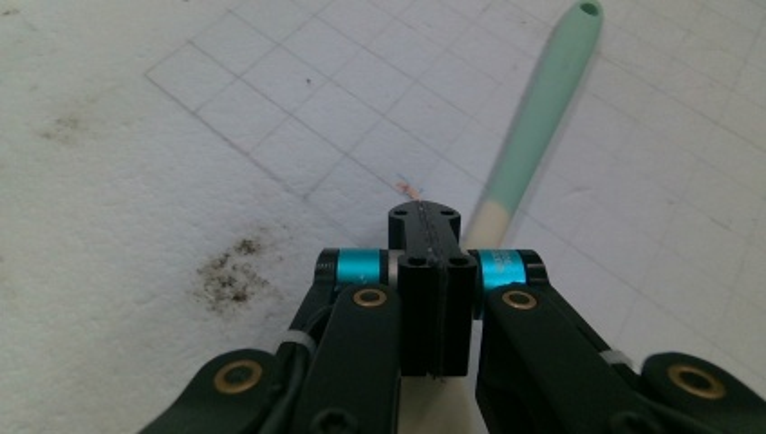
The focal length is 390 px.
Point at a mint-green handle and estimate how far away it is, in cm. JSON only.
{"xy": [564, 58], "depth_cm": 14.8}
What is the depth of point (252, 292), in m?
0.105
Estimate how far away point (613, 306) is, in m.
0.112
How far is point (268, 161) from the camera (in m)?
0.121
